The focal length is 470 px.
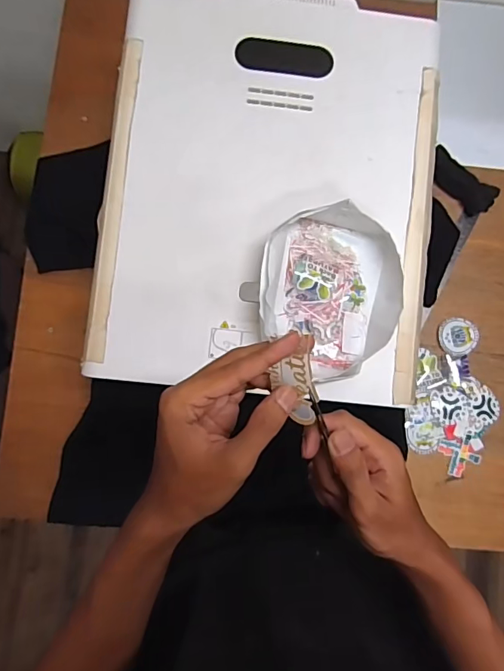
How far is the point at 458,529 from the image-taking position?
0.688m

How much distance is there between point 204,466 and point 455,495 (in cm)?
54.9

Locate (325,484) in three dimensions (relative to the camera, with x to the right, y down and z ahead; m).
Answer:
(0.057, 0.116, 0.356)

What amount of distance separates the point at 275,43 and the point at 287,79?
0.162 ft

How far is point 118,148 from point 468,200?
0.538m

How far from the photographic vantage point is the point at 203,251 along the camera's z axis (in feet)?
1.883

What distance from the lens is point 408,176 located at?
584 mm

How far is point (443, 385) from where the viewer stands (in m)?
0.720

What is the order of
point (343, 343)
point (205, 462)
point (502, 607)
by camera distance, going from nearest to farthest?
1. point (205, 462)
2. point (343, 343)
3. point (502, 607)

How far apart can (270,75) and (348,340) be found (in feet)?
1.143

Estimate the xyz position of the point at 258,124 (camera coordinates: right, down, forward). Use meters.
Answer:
(0.009, -0.261, 0.592)

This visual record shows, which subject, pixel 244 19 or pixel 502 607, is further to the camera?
pixel 502 607

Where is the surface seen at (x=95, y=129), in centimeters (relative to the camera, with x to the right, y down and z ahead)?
(-25.4, -33.5, 78.7)

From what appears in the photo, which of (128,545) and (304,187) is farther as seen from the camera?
(304,187)

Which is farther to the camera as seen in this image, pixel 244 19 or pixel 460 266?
pixel 460 266

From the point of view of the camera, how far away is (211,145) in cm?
58.8

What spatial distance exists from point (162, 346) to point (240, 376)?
27.5 cm

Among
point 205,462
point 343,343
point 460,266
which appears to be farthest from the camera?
point 460,266

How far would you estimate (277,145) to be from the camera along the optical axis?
23.29 inches

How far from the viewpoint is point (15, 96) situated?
184.8 centimetres

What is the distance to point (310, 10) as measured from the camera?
615 mm

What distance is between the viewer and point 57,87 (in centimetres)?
76.7

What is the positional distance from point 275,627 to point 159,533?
11.6 centimetres
